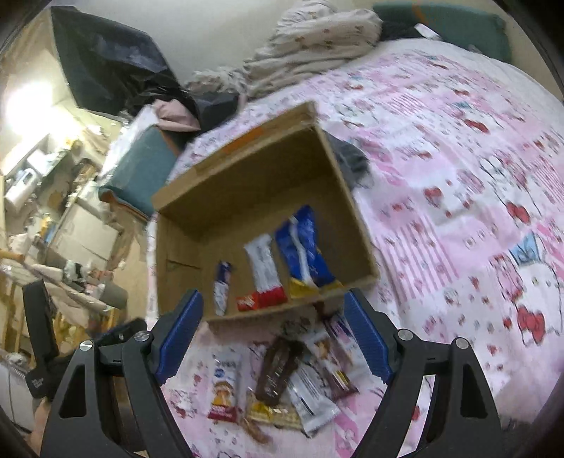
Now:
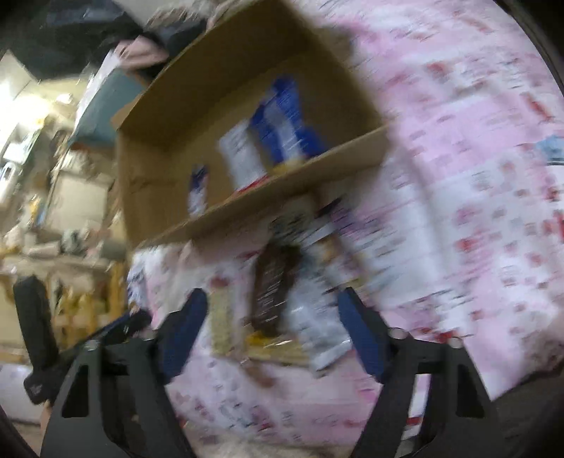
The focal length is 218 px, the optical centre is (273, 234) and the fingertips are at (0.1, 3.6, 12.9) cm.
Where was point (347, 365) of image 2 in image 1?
[331, 429]
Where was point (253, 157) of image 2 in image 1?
[273, 269]
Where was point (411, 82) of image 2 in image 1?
[409, 208]
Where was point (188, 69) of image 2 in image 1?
[230, 178]
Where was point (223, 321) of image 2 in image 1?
[231, 387]
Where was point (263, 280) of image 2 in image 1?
[271, 363]
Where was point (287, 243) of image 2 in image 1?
[294, 338]
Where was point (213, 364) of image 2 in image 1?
[216, 422]
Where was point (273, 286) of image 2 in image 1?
[279, 368]
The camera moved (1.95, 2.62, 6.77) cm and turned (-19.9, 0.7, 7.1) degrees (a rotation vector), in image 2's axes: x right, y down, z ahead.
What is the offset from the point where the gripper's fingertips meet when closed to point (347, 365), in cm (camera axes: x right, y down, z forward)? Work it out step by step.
Same point in image 1: (331, 429)
Lens distortion: too large to triangulate
Depth: about 15.7 cm
Right of the camera: about 6.5 cm
Down from the camera: about 11.5 cm
From the fingertips = (right, down, depth) - fingertips = (6.5, 11.5, 15.7) - (0.1, 3.6, 12.9) = (6.4, 7.9, 2.8) cm
Between the fingers? no
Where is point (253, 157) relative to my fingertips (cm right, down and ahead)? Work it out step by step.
Same point in image 1: (273, 269)
Lens distortion: too large to triangulate
Depth: about 23.1 cm
Right of the camera: about -2.1 cm
Down from the camera: about -8.6 cm
From the fingertips = (right, down, depth) - fingertips = (-2.1, -8.6, 23.1) - (0.1, 3.6, 12.9) = (-2.2, -12.2, 10.2) cm
Between the fingers? no
